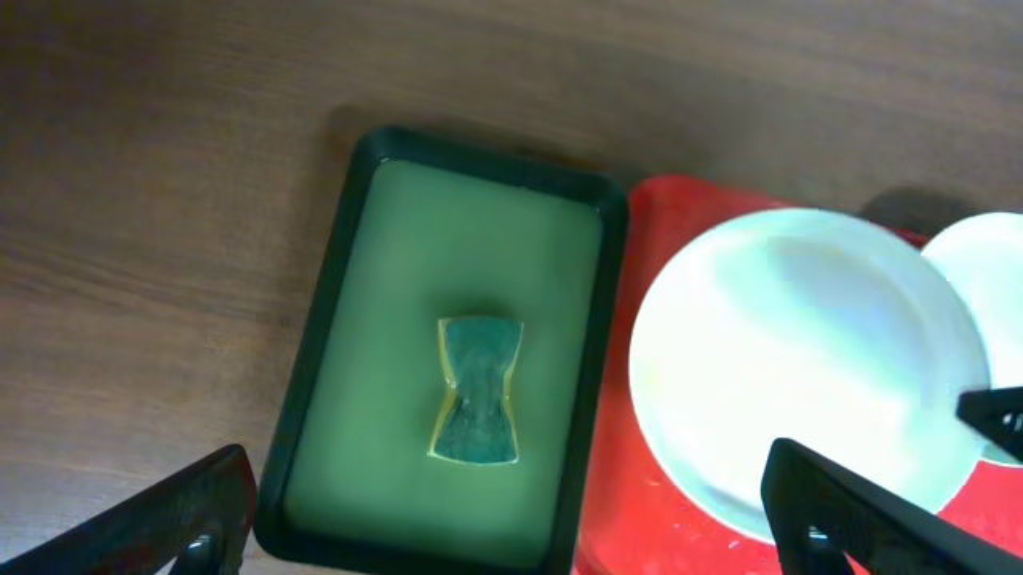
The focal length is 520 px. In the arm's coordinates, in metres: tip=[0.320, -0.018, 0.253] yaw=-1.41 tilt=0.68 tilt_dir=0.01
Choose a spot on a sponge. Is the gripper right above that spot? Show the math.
Sponge: pixel (477, 392)
Going straight down, the gripper lands at: (466, 423)
Gap right in the picture ≈ 0.007 m
Gap up in the picture ≈ 0.019 m
Picture right, in the arm's axes = (cos(yaw), sin(yaw)) = (cos(-1.41), sin(-1.41)) = (0.160, -0.987)
Picture up, in the arm's axes = (-sin(yaw), cos(yaw)) = (0.987, 0.160)
Move = gap right * picture right + gap up * picture up = 0.007 * (0.160, -0.987) + 0.019 * (0.987, 0.160) = (0.020, -0.004) m
New position = tip + move = (0.320, -0.018) + (0.020, -0.004) = (0.340, -0.022) m
Length of the move = sqrt(0.020^2 + (-0.004)^2) = 0.02040 m
Lined up (within 0.02 m)? 0.02040 >= 0.02, so no
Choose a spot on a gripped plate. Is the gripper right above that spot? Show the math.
Gripped plate: pixel (801, 369)
Going straight down, the gripper lands at: (466, 423)
Gap right in the picture ≈ 0.182 m
Gap up in the picture ≈ 0.030 m
Picture right, in the arm's axes = (cos(yaw), sin(yaw)) = (cos(-1.41), sin(-1.41)) = (0.160, -0.987)
Picture up, in the arm's axes = (-sin(yaw), cos(yaw)) = (0.987, 0.160)
Move = gap right * picture right + gap up * picture up = 0.182 * (0.160, -0.987) + 0.030 * (0.987, 0.160) = (0.059, -0.175) m
New position = tip + move = (0.320, -0.018) + (0.059, -0.175) = (0.379, -0.193) m
Length of the move = sqrt(0.059^2 + (-0.175)^2) = 0.185 m
Lined up (within 0.02 m)? 0.185 >= 0.02, so no
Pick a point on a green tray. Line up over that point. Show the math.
Green tray: pixel (312, 385)
Going straight down, the gripper lands at: (466, 423)
Gap right in the picture ≈ -0.098 m
Gap up in the picture ≈ 0.022 m
Picture right, in the arm's axes = (cos(yaw), sin(yaw)) = (cos(-1.41), sin(-1.41)) = (0.160, -0.987)
Picture up, in the arm's axes = (-sin(yaw), cos(yaw)) = (0.987, 0.160)
Move = gap right * picture right + gap up * picture up = -0.098 * (0.160, -0.987) + 0.022 * (0.987, 0.160) = (0.006, 0.100) m
New position = tip + move = (0.320, -0.018) + (0.006, 0.100) = (0.326, 0.082) m
Length of the move = sqrt(0.006^2 + 0.100^2) = 0.100 m
Lined up before the move (within 0.02 m)? 0.100 >= 0.02, so no
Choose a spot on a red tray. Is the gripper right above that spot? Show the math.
Red tray: pixel (616, 479)
Going straight down, the gripper lands at: (466, 423)
Gap right in the picture ≈ 0.104 m
Gap up in the picture ≈ -0.039 m
Picture right, in the arm's axes = (cos(yaw), sin(yaw)) = (cos(-1.41), sin(-1.41)) = (0.160, -0.987)
Picture up, in the arm's axes = (-sin(yaw), cos(yaw)) = (0.987, 0.160)
Move = gap right * picture right + gap up * picture up = 0.104 * (0.160, -0.987) + (-0.039) * (0.987, 0.160) = (-0.022, -0.109) m
New position = tip + move = (0.320, -0.018) + (-0.022, -0.109) = (0.298, -0.127) m
Length of the move = sqrt((-0.022)^2 + (-0.109)^2) = 0.111 m
Lined up (within 0.02 m)? 0.111 >= 0.02, so no
